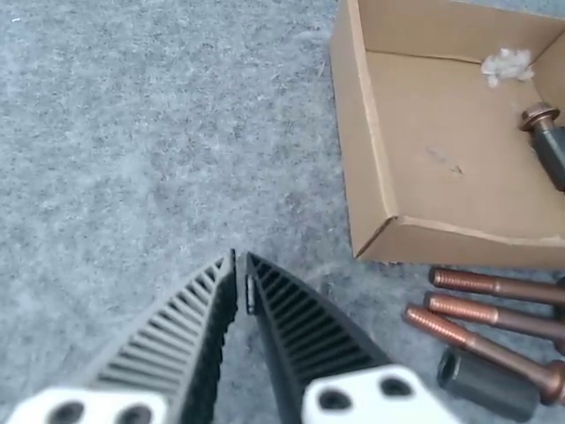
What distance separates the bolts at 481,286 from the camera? It's about 18.9 centimeters away.
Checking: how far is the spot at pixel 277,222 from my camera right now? I'd say 20.0 centimeters.
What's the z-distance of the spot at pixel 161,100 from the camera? Roughly 22.9 centimeters.
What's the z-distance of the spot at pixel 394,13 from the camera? Close to 24.4 centimeters.
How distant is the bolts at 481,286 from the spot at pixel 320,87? ~14.6 centimeters
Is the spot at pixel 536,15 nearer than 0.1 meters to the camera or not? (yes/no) no
